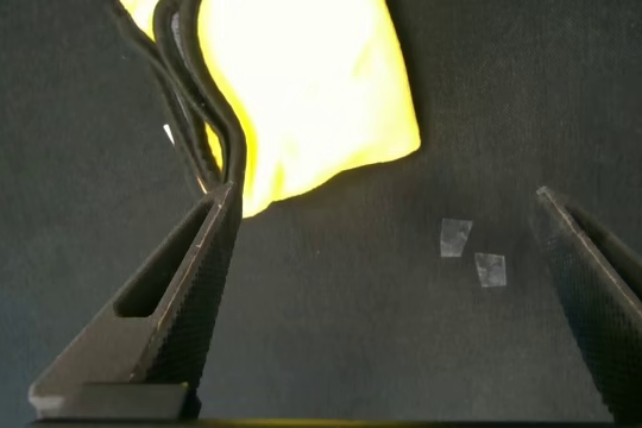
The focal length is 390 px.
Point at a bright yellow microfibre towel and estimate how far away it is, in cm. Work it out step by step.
Location: (303, 57)
Endpoints: (233, 106), (402, 62)
Size in pixels = sqrt((402 - 233)^2 + (106 - 62)^2) = 175 px
Actual size ≈ 9.8 cm
Depth = focal length * actual size / size in pixels = 390 * 9.8 / 175 = 21.8 cm
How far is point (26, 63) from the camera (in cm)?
28.0
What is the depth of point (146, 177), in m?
0.291
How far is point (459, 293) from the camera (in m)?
0.285
